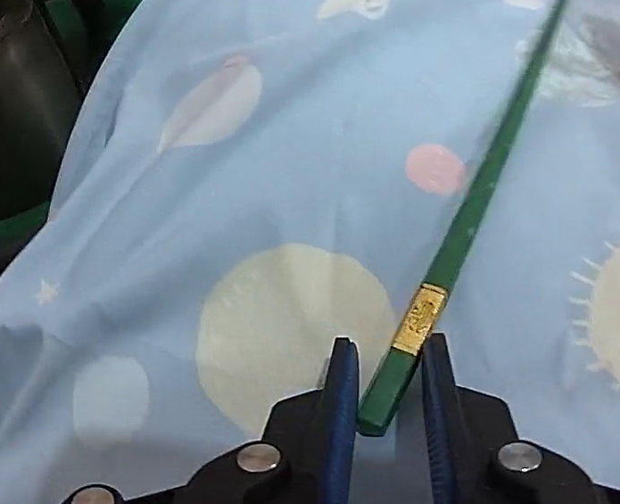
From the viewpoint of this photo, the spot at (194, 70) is 185 mm away.
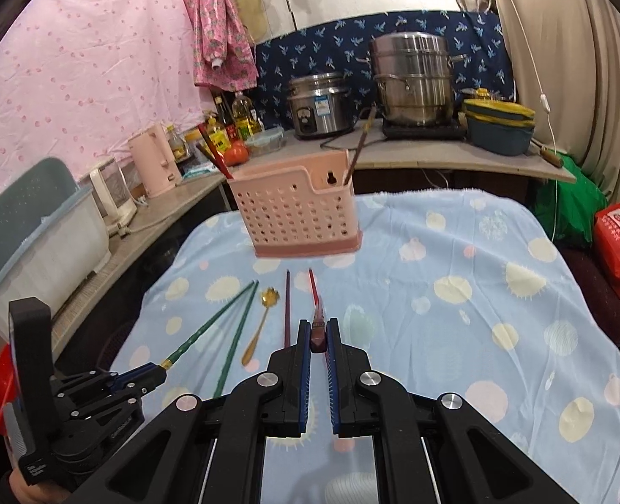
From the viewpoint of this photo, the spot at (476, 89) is 732 mm away.
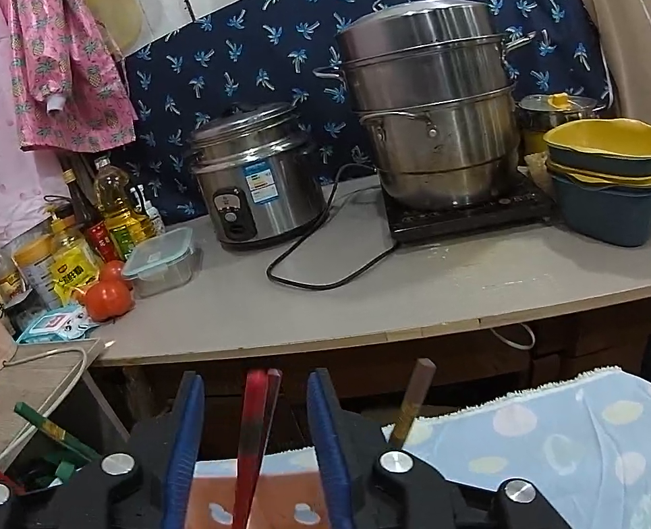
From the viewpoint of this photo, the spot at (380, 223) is 788 mm away.
